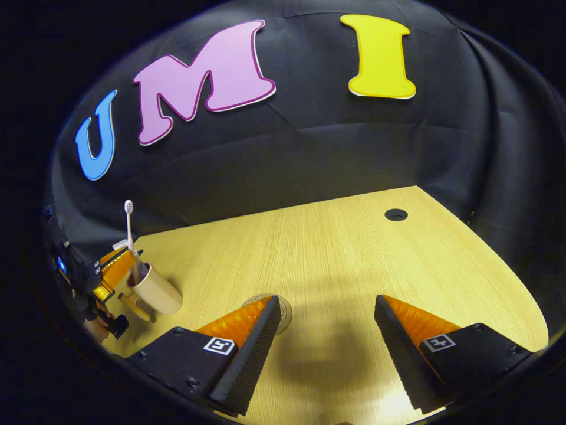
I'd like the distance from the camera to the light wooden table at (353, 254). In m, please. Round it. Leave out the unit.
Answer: 0.32
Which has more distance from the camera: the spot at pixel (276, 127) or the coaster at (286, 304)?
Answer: spot at pixel (276, 127)
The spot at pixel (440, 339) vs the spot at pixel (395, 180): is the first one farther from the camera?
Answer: no
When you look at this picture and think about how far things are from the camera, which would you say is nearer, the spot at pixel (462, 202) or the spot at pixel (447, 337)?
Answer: spot at pixel (447, 337)
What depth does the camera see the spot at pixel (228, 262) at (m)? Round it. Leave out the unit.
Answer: 0.40
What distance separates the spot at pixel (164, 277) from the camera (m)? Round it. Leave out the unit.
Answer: 0.40
